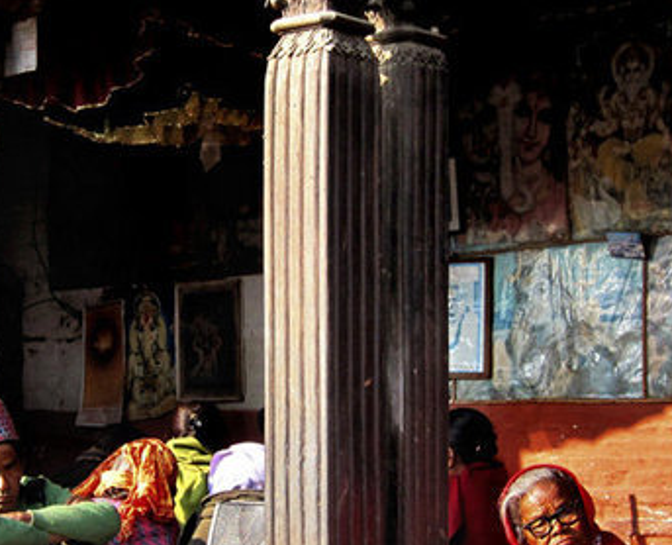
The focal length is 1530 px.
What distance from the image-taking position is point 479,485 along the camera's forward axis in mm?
7177

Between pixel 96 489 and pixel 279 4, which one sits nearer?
pixel 279 4

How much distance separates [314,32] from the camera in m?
5.77

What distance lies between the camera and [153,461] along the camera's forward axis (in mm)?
7410

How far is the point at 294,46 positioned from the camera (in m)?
5.80

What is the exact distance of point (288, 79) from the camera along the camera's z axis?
229 inches

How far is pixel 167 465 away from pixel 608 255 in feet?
8.34

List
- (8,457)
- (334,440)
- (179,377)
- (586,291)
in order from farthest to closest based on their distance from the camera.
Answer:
(179,377) → (586,291) → (8,457) → (334,440)

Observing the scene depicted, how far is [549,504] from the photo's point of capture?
534 cm

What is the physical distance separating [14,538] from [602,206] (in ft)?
11.6

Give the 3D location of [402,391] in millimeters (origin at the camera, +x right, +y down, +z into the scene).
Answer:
(254, 452, 5846)

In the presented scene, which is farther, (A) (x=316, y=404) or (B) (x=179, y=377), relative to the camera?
(B) (x=179, y=377)

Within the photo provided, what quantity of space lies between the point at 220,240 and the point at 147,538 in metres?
3.19

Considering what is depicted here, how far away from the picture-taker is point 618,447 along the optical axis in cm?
792

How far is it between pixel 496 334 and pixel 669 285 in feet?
3.41

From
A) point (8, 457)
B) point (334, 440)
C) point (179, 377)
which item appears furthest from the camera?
point (179, 377)

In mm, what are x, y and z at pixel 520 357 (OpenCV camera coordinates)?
(1000, 464, 8344)

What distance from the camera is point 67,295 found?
10.9m

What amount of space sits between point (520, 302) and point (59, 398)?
12.9 feet

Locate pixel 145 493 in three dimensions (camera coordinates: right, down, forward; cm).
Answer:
(-92, 106, 732)

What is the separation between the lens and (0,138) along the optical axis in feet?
37.0

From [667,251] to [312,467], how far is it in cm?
299
